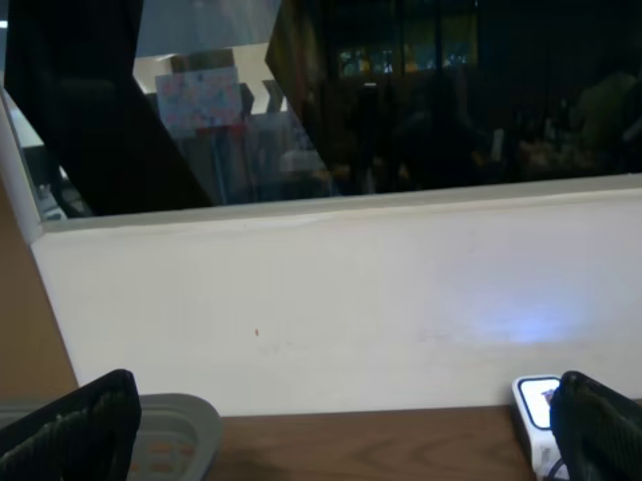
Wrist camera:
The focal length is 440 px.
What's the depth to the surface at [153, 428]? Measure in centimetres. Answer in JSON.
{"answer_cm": 40.8}
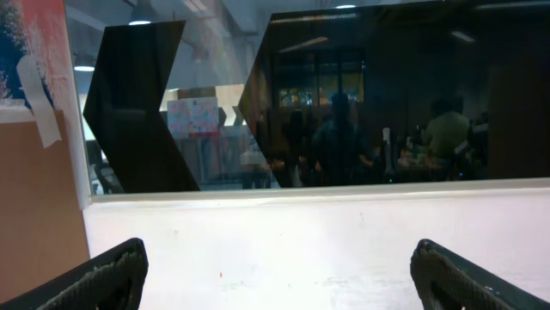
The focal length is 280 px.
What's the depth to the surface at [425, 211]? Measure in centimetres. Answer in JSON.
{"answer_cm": 65.4}
